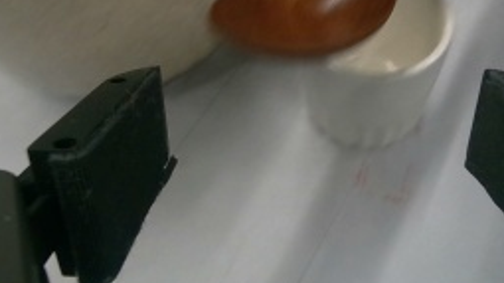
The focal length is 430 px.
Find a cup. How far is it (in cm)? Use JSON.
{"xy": [368, 92], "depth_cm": 17.2}
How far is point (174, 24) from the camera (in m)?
0.199
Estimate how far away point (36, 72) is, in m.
0.203
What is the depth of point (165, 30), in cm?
19.8
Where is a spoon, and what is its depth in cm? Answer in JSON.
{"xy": [309, 8], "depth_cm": 14.8}
